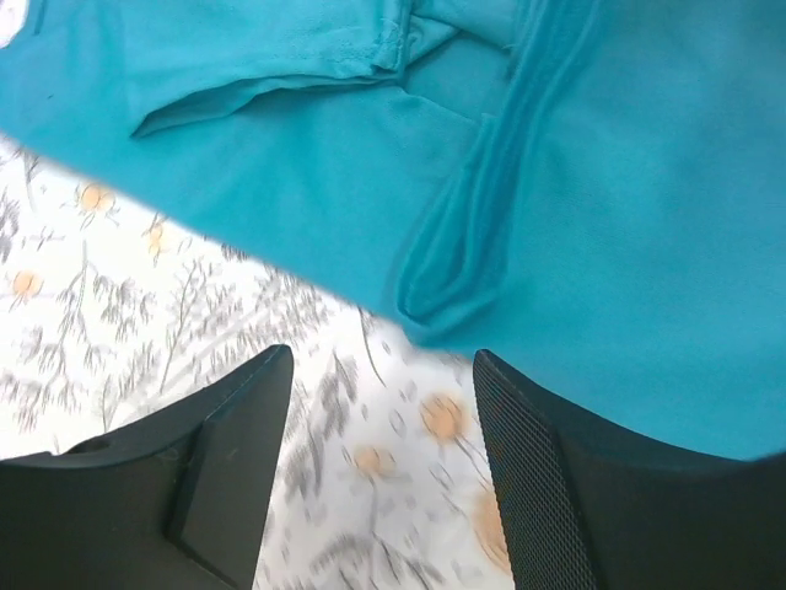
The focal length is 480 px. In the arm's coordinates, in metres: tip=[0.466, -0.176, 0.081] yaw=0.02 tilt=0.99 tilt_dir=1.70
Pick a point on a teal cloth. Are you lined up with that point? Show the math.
Teal cloth: pixel (538, 181)
Going straight down, the gripper lands at: (403, 355)
Gap right in the picture ≈ 0.057 m
Gap up in the picture ≈ 0.073 m
Picture right, in the arm's axes = (cos(yaw), sin(yaw)) = (cos(0.02), sin(0.02)) = (1.000, 0.020)
Picture up, in the arm's axes = (-sin(yaw), cos(yaw)) = (-0.020, 1.000)
Move = gap right × picture right + gap up × picture up = 0.057 × (1.000, 0.020) + 0.073 × (-0.020, 1.000) = (0.056, 0.074) m
New position = tip + move = (0.466, -0.176) + (0.056, 0.074) = (0.522, -0.102) m
Distance to move = √(0.056² + 0.074²) = 0.093 m
Lined up (within 0.02 m)? 0.093 ≥ 0.02, so no
